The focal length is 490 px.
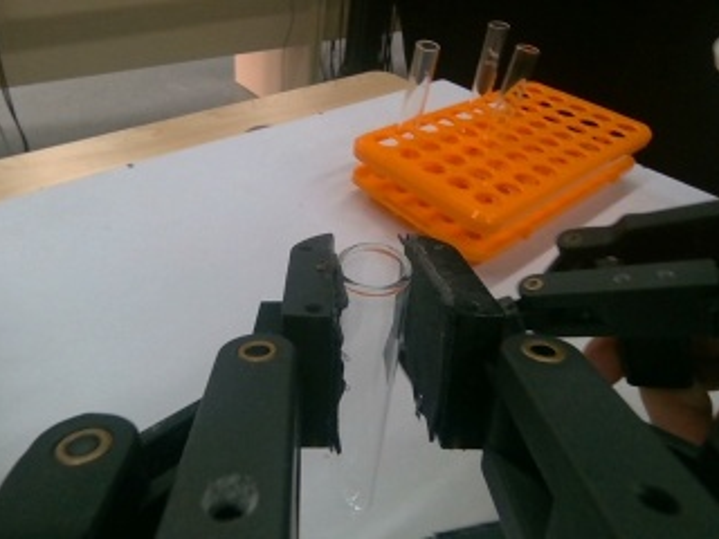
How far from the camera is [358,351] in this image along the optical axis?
105mm

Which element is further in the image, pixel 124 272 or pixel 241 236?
pixel 241 236

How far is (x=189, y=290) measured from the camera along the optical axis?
28.3 centimetres

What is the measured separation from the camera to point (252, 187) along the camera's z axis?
37.4 cm

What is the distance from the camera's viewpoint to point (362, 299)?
98 millimetres

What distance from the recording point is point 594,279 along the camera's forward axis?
0.13 m

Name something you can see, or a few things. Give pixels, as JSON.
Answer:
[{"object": "clear test tube", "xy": [371, 337]}]

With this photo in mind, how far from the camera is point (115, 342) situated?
247 mm

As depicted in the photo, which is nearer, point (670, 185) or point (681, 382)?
point (681, 382)

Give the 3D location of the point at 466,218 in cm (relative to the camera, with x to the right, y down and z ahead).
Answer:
(6.4, -3.1, 30.5)

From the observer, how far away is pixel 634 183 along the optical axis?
46.2 cm

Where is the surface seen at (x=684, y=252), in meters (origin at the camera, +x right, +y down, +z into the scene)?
(0.091, -0.005, 0.145)

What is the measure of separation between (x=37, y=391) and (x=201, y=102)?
207.5 cm

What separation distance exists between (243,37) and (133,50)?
0.35m

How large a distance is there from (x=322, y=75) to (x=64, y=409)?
5.780 ft

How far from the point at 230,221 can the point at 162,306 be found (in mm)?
90

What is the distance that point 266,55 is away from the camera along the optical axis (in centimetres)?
185.5

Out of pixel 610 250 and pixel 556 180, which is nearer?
pixel 610 250
